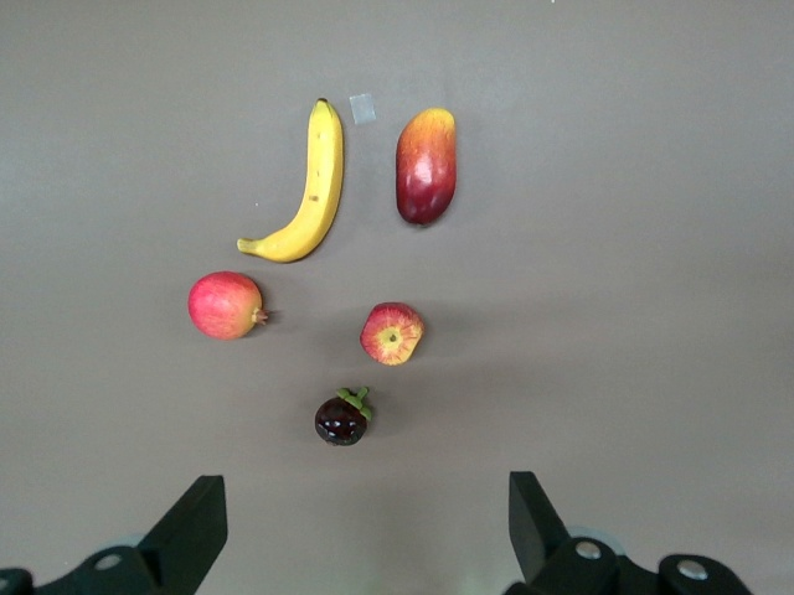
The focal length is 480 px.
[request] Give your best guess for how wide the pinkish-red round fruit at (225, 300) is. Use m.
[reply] 0.077 m.
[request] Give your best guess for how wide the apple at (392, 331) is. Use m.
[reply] 0.060 m.
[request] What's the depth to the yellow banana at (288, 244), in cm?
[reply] 52.9 cm.
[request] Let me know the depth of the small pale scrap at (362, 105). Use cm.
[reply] 53.1 cm.
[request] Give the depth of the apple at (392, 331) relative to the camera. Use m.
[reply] 0.518 m.
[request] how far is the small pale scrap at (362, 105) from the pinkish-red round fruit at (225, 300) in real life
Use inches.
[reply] 10.3 in.
